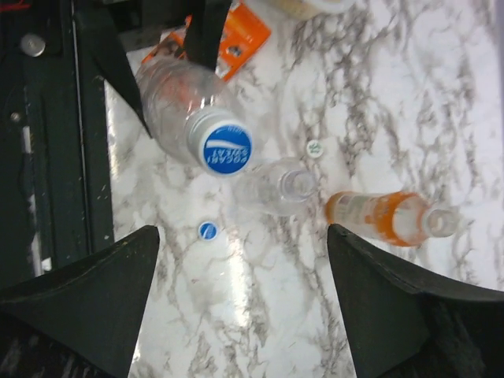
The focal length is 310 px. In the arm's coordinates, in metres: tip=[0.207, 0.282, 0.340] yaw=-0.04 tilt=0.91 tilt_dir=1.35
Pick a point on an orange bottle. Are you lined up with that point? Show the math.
Orange bottle: pixel (386, 219)
Where the gripper would land if lowered straight down: (203, 207)
Error right in the image: about 0.194 m
Error up in the image: about -0.011 m
Image right, in the arm's axes = (cos(yaw), sin(yaw)) = (cos(-0.04), sin(-0.04)) = (0.999, -0.040)
Image up, in the arm's axes = (-sin(yaw), cos(yaw)) = (0.040, 0.999)
Move = error right * image right + error up * image up = 0.194 * (0.999, -0.040) + (-0.011) * (0.040, 0.999) = (0.193, -0.019) m
Goal = tip + move = (0.207, 0.282) + (0.193, -0.019) = (0.400, 0.263) m
Distance to move = sqrt(0.193^2 + (-0.019)^2) = 0.194 m
Lined up (within 0.02 m)? 0.194 >= 0.02, so no
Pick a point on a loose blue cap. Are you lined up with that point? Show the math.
Loose blue cap: pixel (208, 230)
Where the gripper would land if lowered straight down: (203, 207)
Error right in the image: about 0.006 m
Error up in the image: about -0.033 m
Image right, in the arm's axes = (cos(yaw), sin(yaw)) = (cos(-0.04), sin(-0.04)) = (0.999, -0.040)
Image up, in the arm's axes = (-sin(yaw), cos(yaw)) = (0.040, 0.999)
Move = error right * image right + error up * image up = 0.006 * (0.999, -0.040) + (-0.033) * (0.040, 0.999) = (0.005, -0.033) m
Goal = tip + move = (0.207, 0.282) + (0.005, -0.033) = (0.212, 0.249) m
Distance to move = sqrt(0.005^2 + (-0.033)^2) = 0.033 m
Lined up (within 0.02 m)? 0.033 >= 0.02, so no
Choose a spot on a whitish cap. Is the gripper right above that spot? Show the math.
Whitish cap: pixel (315, 147)
Where the gripper would land if lowered straight down: (203, 207)
Error right in the image: about 0.178 m
Error up in the image: about 0.093 m
Image right, in the arm's axes = (cos(yaw), sin(yaw)) = (cos(-0.04), sin(-0.04)) = (0.999, -0.040)
Image up, in the arm's axes = (-sin(yaw), cos(yaw)) = (0.040, 0.999)
Move = error right * image right + error up * image up = 0.178 * (0.999, -0.040) + 0.093 * (0.040, 0.999) = (0.182, 0.086) m
Goal = tip + move = (0.207, 0.282) + (0.182, 0.086) = (0.389, 0.368) m
Distance to move = sqrt(0.182^2 + 0.086^2) = 0.201 m
Lined up (within 0.02 m)? 0.201 >= 0.02, so no
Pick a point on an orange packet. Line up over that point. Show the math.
Orange packet: pixel (236, 39)
Where the gripper would land if lowered straight down: (203, 207)
Error right in the image: about 0.050 m
Error up in the image: about 0.248 m
Image right, in the arm's axes = (cos(yaw), sin(yaw)) = (cos(-0.04), sin(-0.04)) = (0.999, -0.040)
Image up, in the arm's axes = (-sin(yaw), cos(yaw)) = (0.040, 0.999)
Move = error right * image right + error up * image up = 0.050 * (0.999, -0.040) + 0.248 * (0.040, 0.999) = (0.060, 0.246) m
Goal = tip + move = (0.207, 0.282) + (0.060, 0.246) = (0.267, 0.528) m
Distance to move = sqrt(0.060^2 + 0.246^2) = 0.253 m
Lined up to begin with (within 0.02 m)? 0.253 >= 0.02, so no
